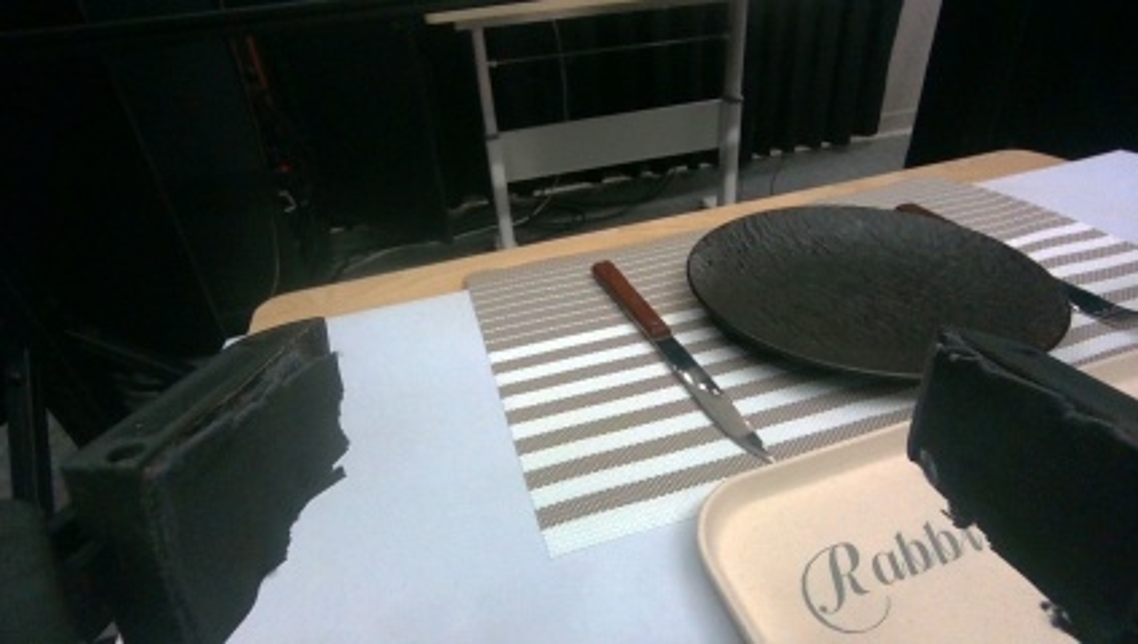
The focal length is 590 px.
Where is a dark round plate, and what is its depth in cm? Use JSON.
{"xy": [870, 280], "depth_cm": 37.5}
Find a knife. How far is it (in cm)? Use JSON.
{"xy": [680, 355], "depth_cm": 33.2}
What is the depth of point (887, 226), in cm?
41.6
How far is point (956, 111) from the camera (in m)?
1.365
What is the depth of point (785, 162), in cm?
239.4
